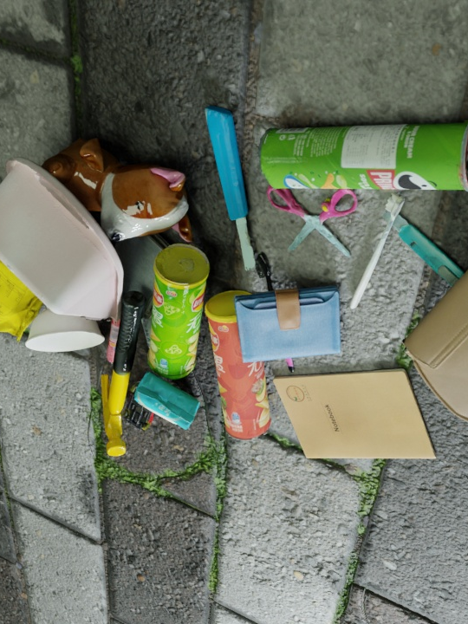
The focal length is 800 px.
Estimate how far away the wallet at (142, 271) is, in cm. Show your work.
Edges: (131, 239), (147, 316)
Actual size ≈ 11.2 cm
Size in the image = √((147 − 131)² + (316 − 239)²) = 79 px
Distance = focal length × actual size ÷ size in the image = 800 × 11.2 ÷ 79 = 113.4 cm
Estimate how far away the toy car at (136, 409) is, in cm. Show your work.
Edges: (126, 398), (150, 425)
Actual size ≈ 5.9 cm
Size in the image = √((150 − 126)² + (425 − 398)²) = 36 px
Distance = focal length × actual size ÷ size in the image = 800 × 5.9 ÷ 36 = 131.1 cm
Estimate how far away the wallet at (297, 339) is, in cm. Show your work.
Edges: (238, 329), (340, 319)
Actual size ≈ 13.1 cm
Size in the image = √((340 − 238)² + (329 − 319)²) = 102 px
Distance = focal length × actual size ÷ size in the image = 800 × 13.1 ÷ 102 = 102.7 cm
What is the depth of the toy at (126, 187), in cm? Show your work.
Edges: (42, 165), (190, 224)
Actual size ≈ 20.3 cm
Size in the image = √((190 − 42)² + (224 − 165)²) = 159 px
Distance = focal length × actual size ÷ size in the image = 800 × 20.3 ÷ 159 = 102.1 cm
